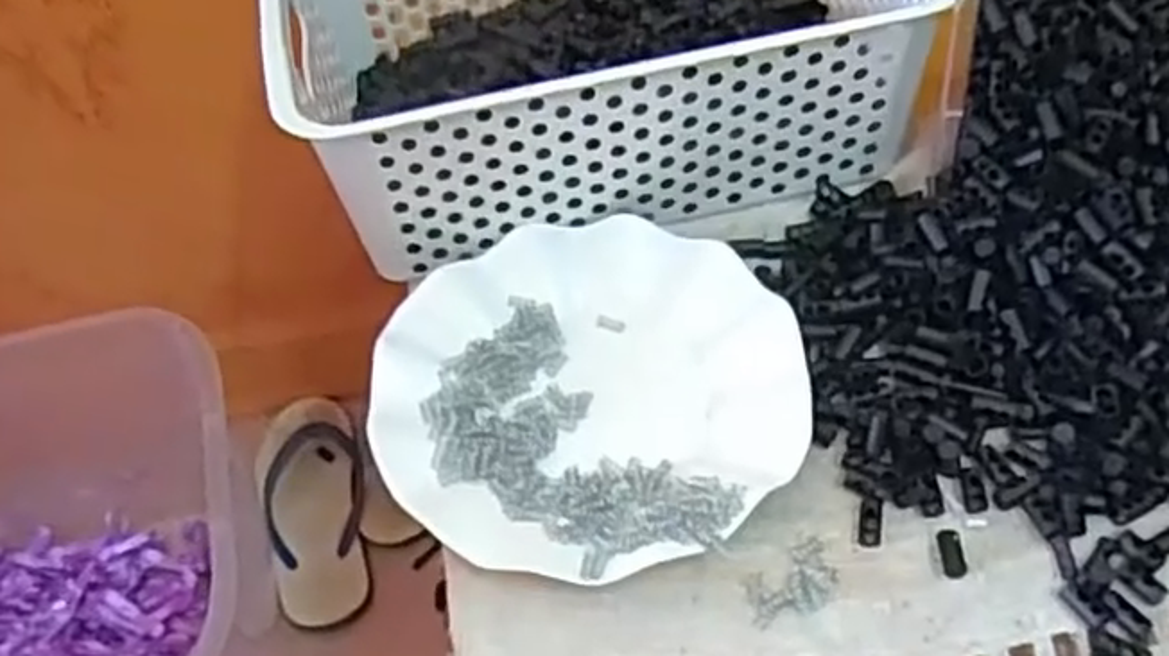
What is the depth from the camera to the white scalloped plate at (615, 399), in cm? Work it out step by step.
Opposite edges: (369, 399), (811, 399)
Real size across the view ≈ 19.4 cm
Size in the image = 811 − 369 = 442 px
Focal length ≈ 1160 px
Distance = focal length × real size ÷ size in the image = 1160 × 19.4 ÷ 442 = 50.9 cm
